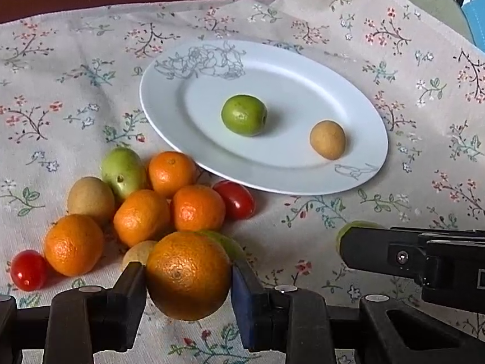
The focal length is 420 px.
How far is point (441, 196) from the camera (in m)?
0.29
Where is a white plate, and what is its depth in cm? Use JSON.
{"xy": [301, 76], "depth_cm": 37.5}
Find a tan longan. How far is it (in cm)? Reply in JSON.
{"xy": [90, 196], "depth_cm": 22.2}
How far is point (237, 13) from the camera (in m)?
0.46
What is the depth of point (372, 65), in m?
0.42
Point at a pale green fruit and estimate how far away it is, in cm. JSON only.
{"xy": [123, 172], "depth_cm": 24.0}
